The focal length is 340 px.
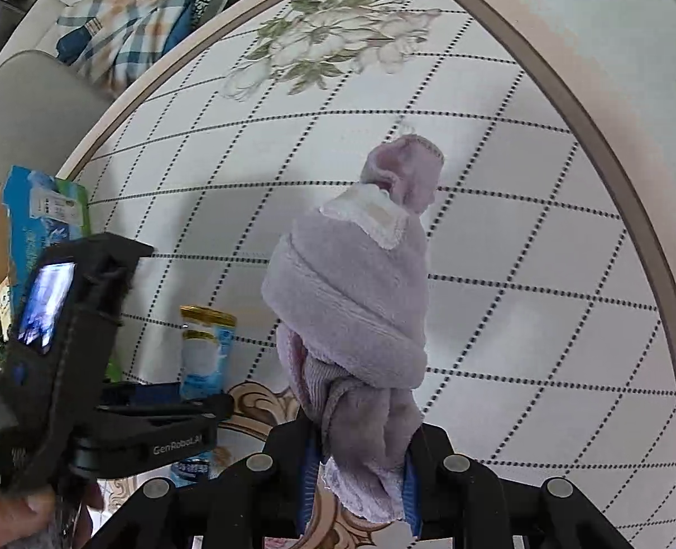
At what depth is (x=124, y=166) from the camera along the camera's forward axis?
293 millimetres

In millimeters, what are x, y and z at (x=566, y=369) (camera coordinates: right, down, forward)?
(141, 56, 172)

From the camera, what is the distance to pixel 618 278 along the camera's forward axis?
0.166 metres

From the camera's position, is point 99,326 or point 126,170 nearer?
point 99,326

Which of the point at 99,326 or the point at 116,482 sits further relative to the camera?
the point at 116,482

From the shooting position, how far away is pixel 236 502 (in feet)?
0.190

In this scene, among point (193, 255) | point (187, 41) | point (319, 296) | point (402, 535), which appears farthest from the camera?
point (187, 41)

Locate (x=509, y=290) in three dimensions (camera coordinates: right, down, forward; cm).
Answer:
(10.2, 0.8, 18.8)

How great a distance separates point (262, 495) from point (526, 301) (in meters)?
0.180

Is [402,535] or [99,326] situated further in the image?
[402,535]

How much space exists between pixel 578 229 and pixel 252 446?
0.883ft

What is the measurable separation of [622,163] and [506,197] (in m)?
0.099

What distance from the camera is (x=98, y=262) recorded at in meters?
0.107

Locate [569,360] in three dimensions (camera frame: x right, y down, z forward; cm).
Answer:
(14.2, 5.0, 17.2)

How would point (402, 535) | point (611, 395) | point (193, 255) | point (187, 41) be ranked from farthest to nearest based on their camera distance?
point (187, 41) > point (193, 255) > point (402, 535) > point (611, 395)

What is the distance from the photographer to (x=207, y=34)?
28.1 cm

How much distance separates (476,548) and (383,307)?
6.0 centimetres

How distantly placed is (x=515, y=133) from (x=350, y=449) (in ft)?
0.697

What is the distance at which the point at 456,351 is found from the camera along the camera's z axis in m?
0.193

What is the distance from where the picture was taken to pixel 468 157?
20.1cm

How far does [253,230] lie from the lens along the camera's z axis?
23.9 cm

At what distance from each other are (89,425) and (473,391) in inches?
7.86

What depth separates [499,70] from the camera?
7.84 inches
